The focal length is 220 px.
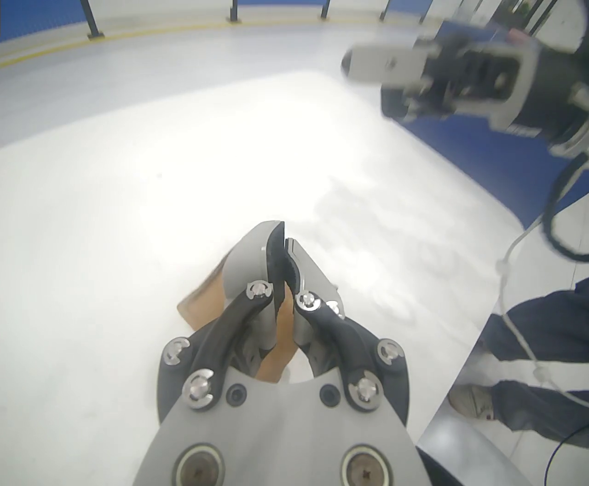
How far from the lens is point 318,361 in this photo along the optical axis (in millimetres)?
86

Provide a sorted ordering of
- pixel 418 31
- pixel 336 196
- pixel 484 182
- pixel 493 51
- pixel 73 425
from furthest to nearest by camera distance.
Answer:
pixel 418 31 > pixel 484 182 > pixel 336 196 > pixel 73 425 > pixel 493 51

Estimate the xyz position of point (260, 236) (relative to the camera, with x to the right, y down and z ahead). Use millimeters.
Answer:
(-13, -3, 114)

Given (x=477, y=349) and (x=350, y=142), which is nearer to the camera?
(x=350, y=142)

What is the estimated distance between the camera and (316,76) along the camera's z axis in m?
0.53

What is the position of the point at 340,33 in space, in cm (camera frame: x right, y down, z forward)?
(71.0, -273.6, 271.7)

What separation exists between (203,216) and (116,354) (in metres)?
0.17

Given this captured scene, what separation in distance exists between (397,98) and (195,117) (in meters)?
0.32

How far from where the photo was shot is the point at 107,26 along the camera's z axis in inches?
72.46

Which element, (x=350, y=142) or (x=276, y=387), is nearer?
(x=276, y=387)

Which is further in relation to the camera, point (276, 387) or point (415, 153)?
point (415, 153)

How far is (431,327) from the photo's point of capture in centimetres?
24.8

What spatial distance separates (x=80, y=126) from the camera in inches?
12.73

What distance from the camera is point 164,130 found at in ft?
1.14

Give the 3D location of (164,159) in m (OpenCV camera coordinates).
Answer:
(-0.177, -0.122, 0.317)

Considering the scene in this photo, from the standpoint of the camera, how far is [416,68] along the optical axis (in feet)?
0.42

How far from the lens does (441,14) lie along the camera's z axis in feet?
11.75

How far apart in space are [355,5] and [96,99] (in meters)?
3.70

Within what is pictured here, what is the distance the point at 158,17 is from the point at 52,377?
3.21m

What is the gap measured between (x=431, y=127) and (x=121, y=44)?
2771 mm

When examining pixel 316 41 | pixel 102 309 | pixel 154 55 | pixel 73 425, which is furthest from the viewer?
pixel 316 41

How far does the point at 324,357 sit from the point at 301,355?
0.15 m

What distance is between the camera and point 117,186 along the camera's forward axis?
28.1cm
